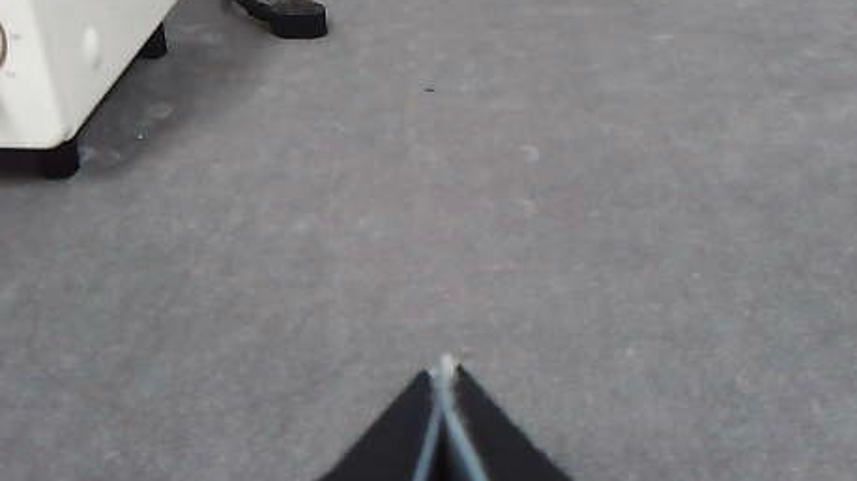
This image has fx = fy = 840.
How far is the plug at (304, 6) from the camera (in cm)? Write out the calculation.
Real span ≈ 3.6 cm
Endpoints: (270, 6), (324, 6)
Span in the image = 324 - 270 = 54 px
Depth = focal length * real span / span in the image = 840 * 3.6 / 54 = 56.0 cm
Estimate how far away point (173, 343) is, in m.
0.306
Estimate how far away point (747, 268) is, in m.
0.361
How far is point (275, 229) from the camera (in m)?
0.371
